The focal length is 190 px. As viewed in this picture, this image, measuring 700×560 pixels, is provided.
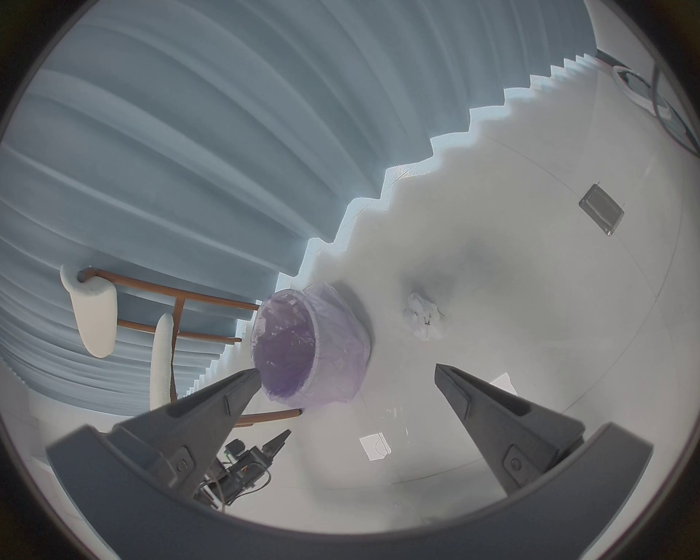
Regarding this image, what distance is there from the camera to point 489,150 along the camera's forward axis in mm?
432

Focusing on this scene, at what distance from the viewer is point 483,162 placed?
0.439 metres

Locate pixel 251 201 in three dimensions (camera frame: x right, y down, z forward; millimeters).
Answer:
(-294, -236, 503)

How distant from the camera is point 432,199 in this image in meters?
0.516

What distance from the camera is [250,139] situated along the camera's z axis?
0.352m

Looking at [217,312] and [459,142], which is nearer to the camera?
[459,142]

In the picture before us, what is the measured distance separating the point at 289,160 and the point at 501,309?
25.39 inches

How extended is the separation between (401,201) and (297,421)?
0.876 m

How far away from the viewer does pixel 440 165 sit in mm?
527

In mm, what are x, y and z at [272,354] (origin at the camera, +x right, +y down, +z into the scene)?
(-199, 191, 443)

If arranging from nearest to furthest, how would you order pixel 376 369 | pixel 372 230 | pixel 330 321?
pixel 330 321 → pixel 376 369 → pixel 372 230

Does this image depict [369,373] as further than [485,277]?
Yes

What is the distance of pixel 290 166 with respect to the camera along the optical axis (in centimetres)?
45.9

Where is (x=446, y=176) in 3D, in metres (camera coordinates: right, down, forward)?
(0.302, -0.323, 0.505)

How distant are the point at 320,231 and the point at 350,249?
12.0 cm

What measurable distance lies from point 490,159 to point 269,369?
85.6 centimetres

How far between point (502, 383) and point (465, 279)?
25.7 centimetres

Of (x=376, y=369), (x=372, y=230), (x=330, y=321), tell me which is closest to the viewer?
(x=330, y=321)

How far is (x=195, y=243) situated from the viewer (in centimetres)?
50.8

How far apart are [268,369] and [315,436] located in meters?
0.356

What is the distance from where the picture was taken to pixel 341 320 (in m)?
0.386

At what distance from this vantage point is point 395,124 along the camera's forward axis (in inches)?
17.08
